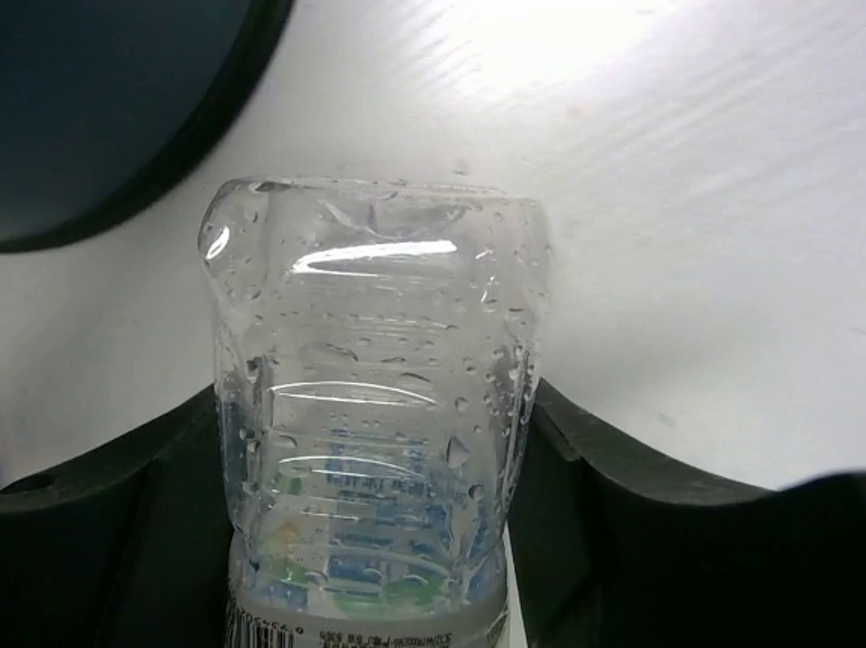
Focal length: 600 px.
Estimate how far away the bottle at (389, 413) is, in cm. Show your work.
Real span: about 5.5 cm
Edges: (221, 413), (530, 413)
Span in pixels = 530 - 221 = 309 px
Depth = focal length * real span / span in pixels = 600 * 5.5 / 309 = 10.7 cm
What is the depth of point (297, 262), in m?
0.118
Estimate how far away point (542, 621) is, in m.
0.094
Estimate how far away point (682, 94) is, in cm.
14.8
